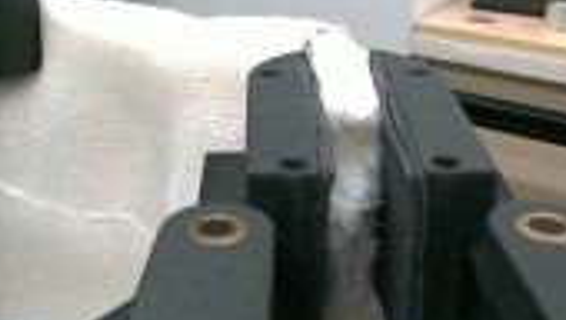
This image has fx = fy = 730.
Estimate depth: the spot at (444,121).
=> 7 cm.
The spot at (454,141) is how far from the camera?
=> 7 cm.
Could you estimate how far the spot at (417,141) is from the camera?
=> 7 cm.
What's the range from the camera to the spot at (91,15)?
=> 17 cm.
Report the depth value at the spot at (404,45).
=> 142 cm.
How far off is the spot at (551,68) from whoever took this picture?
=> 126 cm.
